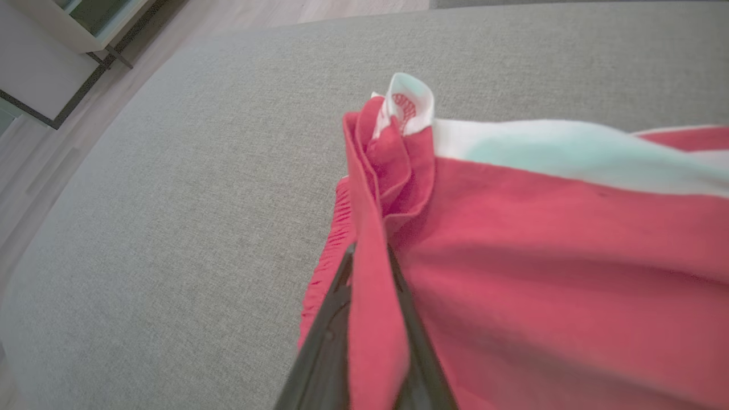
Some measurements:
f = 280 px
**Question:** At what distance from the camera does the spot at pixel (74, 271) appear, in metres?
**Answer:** approximately 0.280 m

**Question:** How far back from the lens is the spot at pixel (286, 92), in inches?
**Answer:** approximately 9.6 in

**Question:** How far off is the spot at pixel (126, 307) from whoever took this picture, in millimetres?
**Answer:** approximately 219 mm

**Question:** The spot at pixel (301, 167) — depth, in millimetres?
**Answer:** approximately 194 mm

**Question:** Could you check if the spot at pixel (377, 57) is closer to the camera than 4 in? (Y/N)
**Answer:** N

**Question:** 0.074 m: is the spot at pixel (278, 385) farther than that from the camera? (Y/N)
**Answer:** Y

